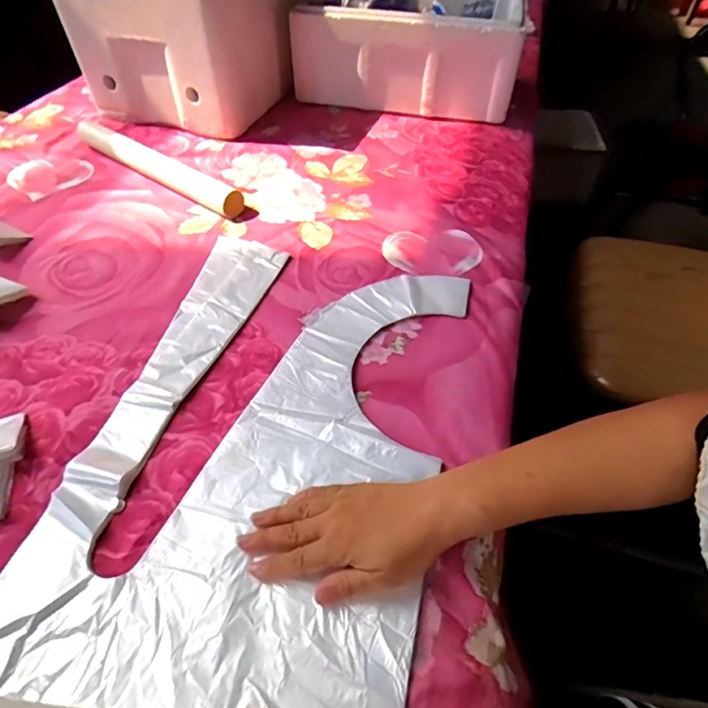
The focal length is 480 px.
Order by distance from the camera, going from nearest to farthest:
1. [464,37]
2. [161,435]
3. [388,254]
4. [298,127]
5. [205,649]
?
[205,649] → [161,435] → [388,254] → [464,37] → [298,127]

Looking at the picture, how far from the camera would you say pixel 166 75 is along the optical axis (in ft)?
2.488

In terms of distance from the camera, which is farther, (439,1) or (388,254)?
(439,1)

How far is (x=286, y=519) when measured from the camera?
37.6cm

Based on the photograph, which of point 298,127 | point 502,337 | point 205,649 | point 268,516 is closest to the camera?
point 205,649

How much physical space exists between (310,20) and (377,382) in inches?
25.52

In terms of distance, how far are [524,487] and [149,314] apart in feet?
1.423

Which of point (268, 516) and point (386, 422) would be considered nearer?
point (268, 516)

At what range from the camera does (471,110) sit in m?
0.831

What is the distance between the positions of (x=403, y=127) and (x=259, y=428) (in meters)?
0.631

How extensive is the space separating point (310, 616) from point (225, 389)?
226 millimetres

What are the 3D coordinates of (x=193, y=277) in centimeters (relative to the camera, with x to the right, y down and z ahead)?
(-19.6, -9.4, 58.9)

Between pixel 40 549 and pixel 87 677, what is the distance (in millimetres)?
103

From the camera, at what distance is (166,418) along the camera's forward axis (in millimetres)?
451

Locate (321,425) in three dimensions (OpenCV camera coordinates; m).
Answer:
(-0.029, 0.066, 0.443)

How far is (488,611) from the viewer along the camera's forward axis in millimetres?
353

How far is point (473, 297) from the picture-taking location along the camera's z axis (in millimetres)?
569

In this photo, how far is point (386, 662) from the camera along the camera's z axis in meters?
0.322

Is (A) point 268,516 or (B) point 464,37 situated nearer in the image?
(A) point 268,516

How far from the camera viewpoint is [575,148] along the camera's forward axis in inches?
63.48

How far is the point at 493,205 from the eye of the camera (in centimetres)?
68.9

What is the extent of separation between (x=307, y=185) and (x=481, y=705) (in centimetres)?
64.8

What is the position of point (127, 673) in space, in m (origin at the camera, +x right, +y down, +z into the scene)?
(-0.150, 0.211, 0.319)
